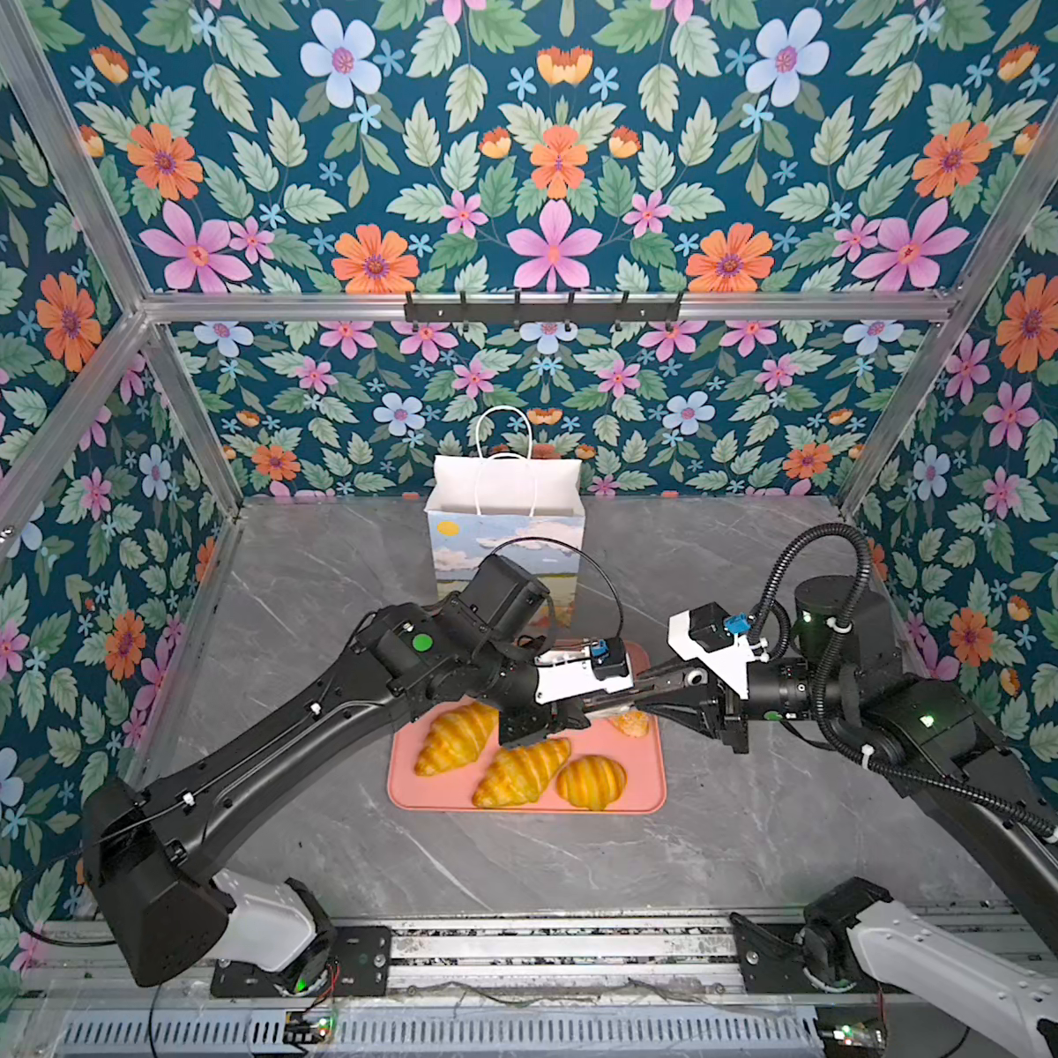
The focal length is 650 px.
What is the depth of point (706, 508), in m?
1.235
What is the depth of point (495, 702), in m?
0.601
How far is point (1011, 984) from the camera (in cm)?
51.0
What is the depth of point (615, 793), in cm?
85.6
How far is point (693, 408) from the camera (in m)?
1.117
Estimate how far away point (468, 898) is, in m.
0.807
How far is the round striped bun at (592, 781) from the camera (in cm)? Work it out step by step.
Opposite edges: (562, 766), (622, 796)
True size ≈ 8.9 cm
Size in pixels = √((622 − 562)² + (796 − 766)²) = 67 px
Depth = focal length × true size / size in pixels = 650 × 8.9 / 67 = 86.3 cm
